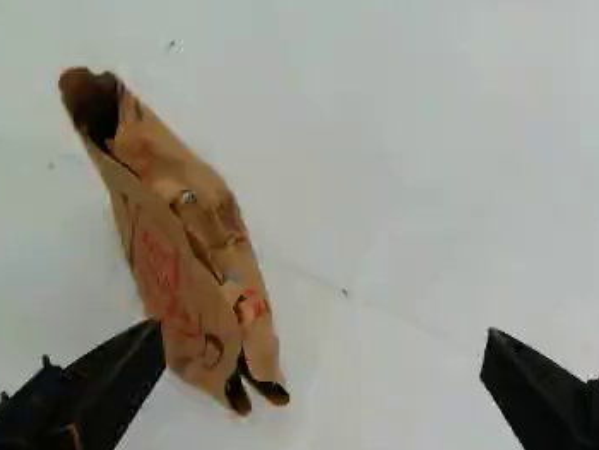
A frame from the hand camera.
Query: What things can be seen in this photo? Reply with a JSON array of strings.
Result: ["crumpled brown paper bag with red print", "two black gripper fingers", "white surface"]
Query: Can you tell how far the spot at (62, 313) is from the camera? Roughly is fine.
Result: Relative to the camera, the spot at (62, 313) sits at a depth of 67 cm.
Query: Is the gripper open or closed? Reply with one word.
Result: Open
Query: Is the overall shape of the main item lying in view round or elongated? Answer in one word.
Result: Elongated
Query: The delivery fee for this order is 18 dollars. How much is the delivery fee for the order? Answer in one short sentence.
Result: The delivery fee is 18 dollars.
